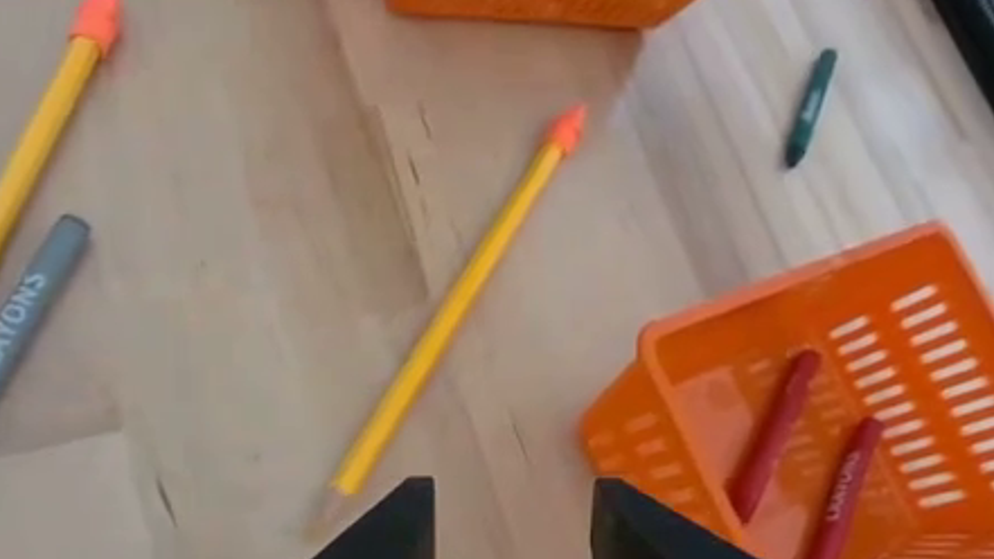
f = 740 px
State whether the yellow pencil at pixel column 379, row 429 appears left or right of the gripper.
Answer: left
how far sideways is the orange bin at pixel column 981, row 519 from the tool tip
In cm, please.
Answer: right 17.5 cm
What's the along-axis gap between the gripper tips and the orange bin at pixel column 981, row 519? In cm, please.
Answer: 12.7 cm
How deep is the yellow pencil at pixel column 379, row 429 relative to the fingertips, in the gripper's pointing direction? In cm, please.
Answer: 8.7 cm
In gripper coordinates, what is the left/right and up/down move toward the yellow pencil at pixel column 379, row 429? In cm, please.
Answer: left 3.1 cm, down 2.7 cm
